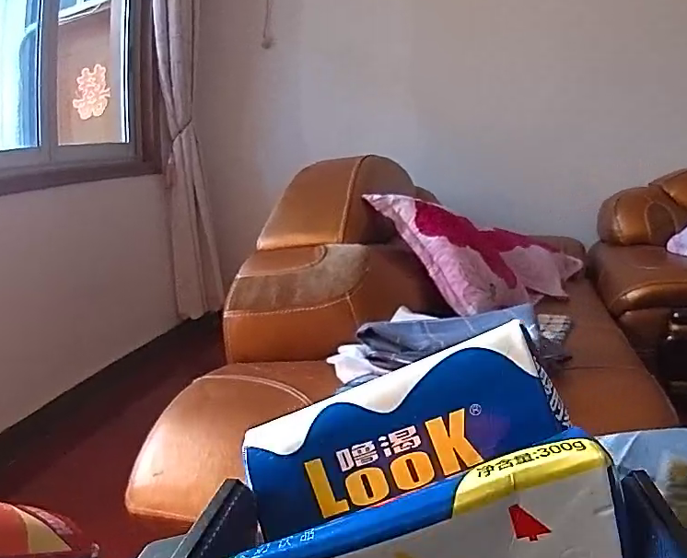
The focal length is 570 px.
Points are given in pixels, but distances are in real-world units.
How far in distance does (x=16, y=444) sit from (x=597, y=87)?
9.034 ft

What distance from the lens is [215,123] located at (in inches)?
110.29

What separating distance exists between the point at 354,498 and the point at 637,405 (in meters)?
0.941

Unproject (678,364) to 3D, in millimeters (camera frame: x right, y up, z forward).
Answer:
(1048, -255, 1555)

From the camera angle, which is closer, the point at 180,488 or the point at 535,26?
the point at 180,488

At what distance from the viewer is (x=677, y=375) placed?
156.0cm

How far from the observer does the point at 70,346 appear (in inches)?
78.03

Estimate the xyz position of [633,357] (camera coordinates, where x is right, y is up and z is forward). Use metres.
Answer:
(0.646, -0.170, 1.149)

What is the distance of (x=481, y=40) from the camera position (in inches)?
95.55

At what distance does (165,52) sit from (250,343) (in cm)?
174.5

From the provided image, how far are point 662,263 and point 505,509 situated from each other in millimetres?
1998

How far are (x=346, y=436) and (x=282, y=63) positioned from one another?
2.802 meters

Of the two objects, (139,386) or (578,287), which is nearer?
(578,287)

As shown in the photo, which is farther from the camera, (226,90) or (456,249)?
(226,90)

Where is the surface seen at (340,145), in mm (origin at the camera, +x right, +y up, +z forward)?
(-26, 642, 2684)

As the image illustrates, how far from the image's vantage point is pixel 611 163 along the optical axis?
7.787ft

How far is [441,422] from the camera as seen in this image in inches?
4.44

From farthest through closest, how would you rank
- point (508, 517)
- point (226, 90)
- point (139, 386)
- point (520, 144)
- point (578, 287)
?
point (226, 90), point (520, 144), point (139, 386), point (578, 287), point (508, 517)

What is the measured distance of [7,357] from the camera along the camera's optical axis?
1.667 m

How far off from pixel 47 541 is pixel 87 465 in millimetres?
1672

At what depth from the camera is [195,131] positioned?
282.3 cm

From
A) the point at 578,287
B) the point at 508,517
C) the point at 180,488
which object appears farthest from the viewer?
the point at 578,287

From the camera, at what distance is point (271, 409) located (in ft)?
3.339
